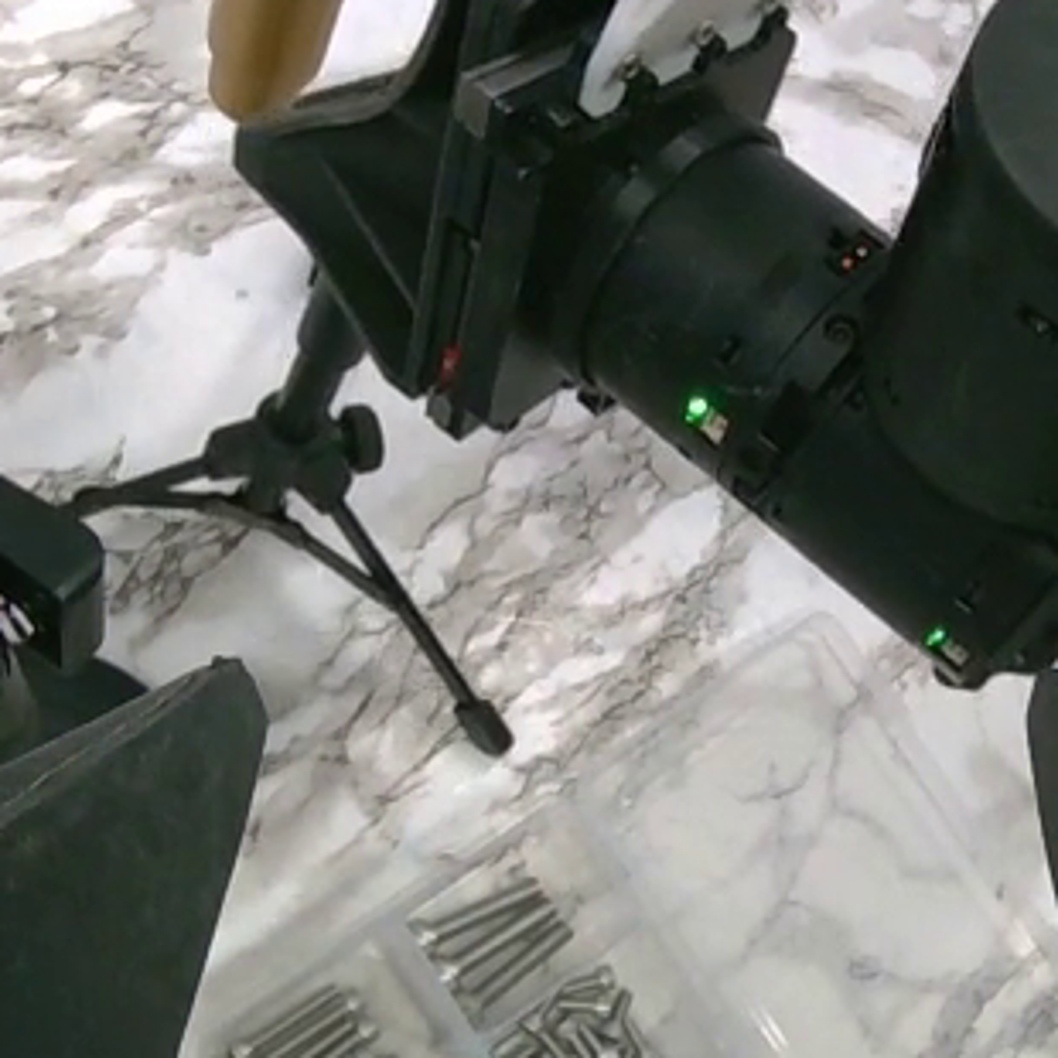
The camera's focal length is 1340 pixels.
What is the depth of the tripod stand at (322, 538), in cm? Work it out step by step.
Physical span ≈ 14.0 cm
Endpoints: (223, 426), (506, 746)
Span in pixels = √((506 − 223)² + (746 − 426)²) = 427 px
Distance from the camera = focal length × physical span / span in pixels = 1340 × 14.0 / 427 = 43.9 cm
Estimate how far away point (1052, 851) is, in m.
0.142
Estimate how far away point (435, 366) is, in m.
0.275
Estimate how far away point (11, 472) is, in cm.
42.9
